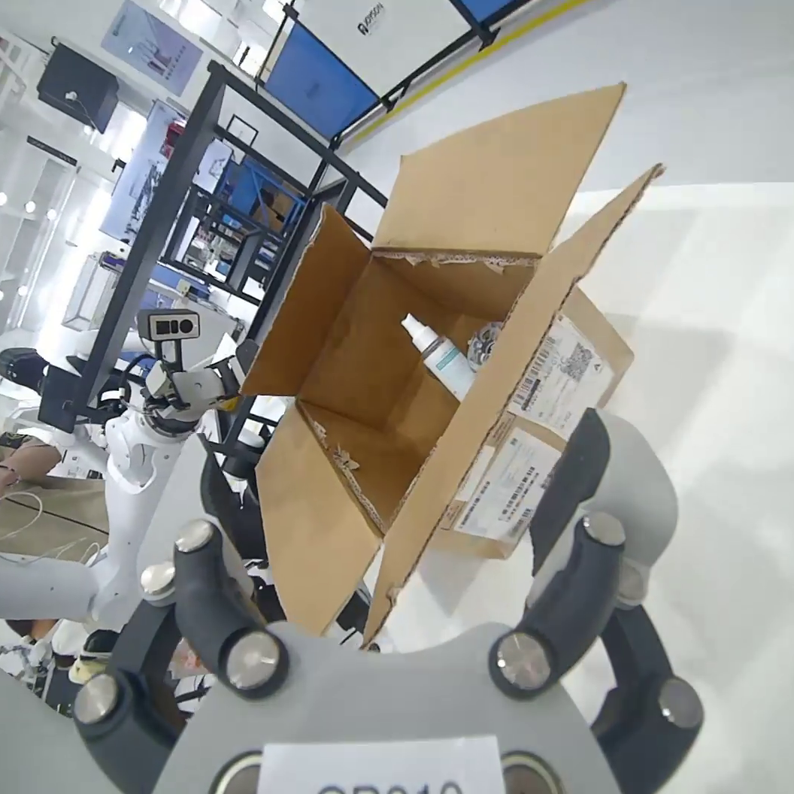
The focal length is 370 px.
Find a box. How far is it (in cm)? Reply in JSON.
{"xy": [351, 472], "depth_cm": 36.0}
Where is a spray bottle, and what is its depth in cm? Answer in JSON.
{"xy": [444, 359], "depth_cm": 40.1}
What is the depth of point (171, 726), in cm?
6.4
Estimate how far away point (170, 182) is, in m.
0.728
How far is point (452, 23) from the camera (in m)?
2.283
